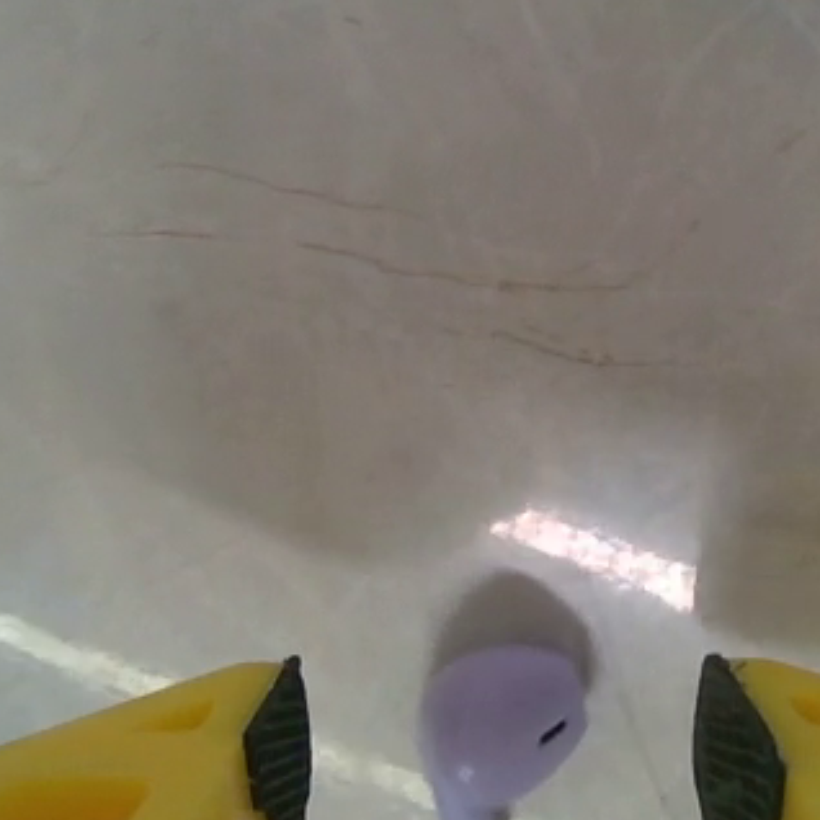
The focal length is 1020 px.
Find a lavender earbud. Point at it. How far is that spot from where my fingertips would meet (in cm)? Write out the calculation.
Where the fingertips would meet: pixel (499, 713), depth ≈ 9.3 cm
Lavender earbud: pixel (504, 712), depth ≈ 10.0 cm
Ahead = object depth - fingertip depth = 10.0 - 9.3 = 0.7 cm
Right of the fingertips ≈ 0.1 cm
Down from the fingertips ≈ 0.3 cm
Straight-line distance = √(ahead² + right² + down²) = √(0.7² + 0.1² + 0.3²) = 0.8 cm
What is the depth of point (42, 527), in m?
0.11
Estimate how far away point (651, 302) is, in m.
0.09
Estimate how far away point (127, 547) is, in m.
0.11
